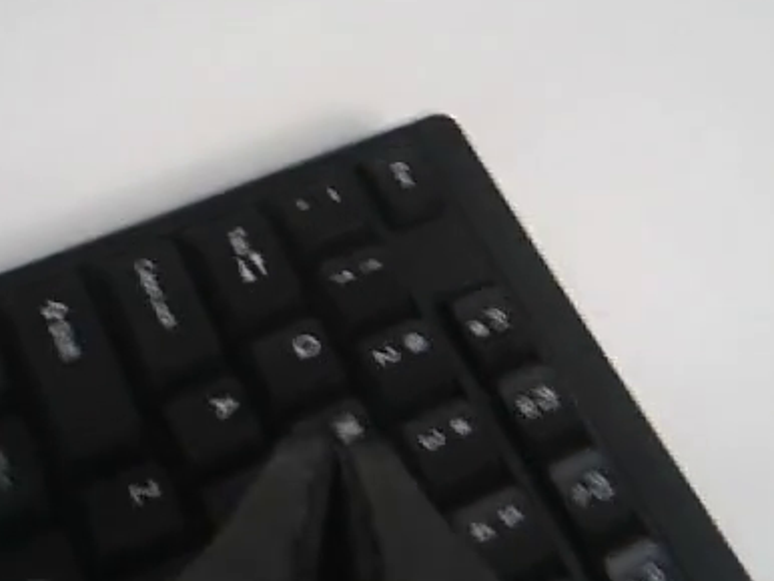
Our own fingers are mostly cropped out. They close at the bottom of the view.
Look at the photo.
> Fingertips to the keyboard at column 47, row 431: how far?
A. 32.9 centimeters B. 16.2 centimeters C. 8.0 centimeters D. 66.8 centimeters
C
